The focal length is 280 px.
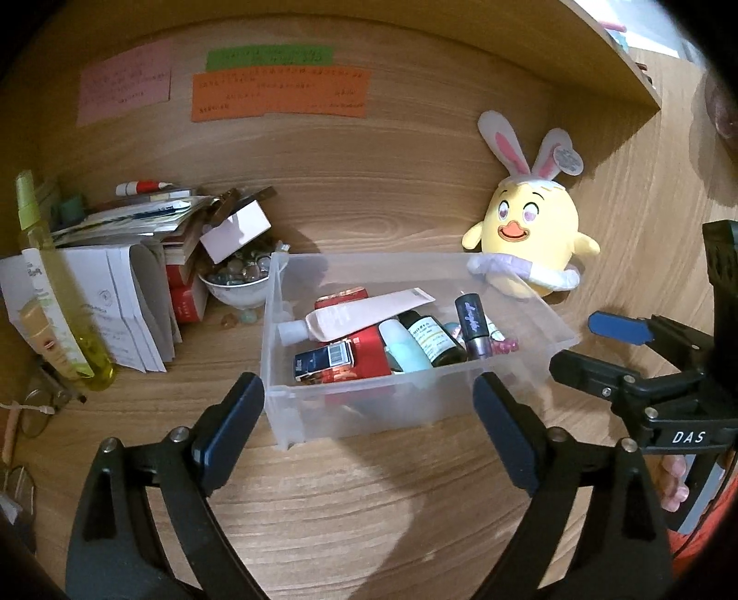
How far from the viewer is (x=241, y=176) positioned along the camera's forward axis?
292 millimetres

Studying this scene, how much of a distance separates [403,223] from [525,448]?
0.367 metres

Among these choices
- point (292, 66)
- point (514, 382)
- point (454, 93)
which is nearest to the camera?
point (514, 382)

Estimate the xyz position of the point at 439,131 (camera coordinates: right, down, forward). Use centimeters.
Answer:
(9.8, -22.8, 33.1)

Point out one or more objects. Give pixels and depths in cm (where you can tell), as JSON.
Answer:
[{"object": "yellow spray bottle", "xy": [50, 277]}, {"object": "red box", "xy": [364, 345], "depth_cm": 24.0}, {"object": "pink tube", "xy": [364, 311], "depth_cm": 25.5}, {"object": "clear plastic bin", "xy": [517, 291]}, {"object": "mint bottle", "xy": [406, 345], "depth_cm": 23.0}]

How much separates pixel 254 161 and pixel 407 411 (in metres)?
0.308

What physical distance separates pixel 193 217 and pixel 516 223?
0.385 meters

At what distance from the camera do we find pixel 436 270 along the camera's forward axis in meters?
0.317

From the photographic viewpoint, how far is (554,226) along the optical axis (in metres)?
0.299

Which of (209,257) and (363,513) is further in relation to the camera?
(209,257)

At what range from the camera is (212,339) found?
263 millimetres

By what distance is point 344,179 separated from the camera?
338 millimetres

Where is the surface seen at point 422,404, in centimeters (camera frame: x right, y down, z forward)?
(3.9, 7.6, 18.8)

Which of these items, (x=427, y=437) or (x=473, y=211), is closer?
(x=427, y=437)

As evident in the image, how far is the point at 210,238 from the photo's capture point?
0.251 m

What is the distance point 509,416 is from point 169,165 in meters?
0.384

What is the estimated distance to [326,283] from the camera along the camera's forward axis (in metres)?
0.291

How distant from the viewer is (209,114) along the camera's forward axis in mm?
235
